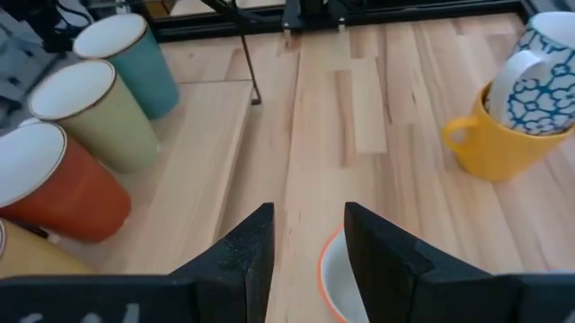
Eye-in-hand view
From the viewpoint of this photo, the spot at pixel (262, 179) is 15.9 in away.
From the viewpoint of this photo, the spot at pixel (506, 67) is 9.8 in away.
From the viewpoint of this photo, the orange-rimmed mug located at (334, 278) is 12.5 in away.
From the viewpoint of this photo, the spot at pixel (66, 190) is 10.4 in away.
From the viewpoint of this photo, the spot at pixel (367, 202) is 14.3 in away.
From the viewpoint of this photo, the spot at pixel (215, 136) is 15.8 in away.
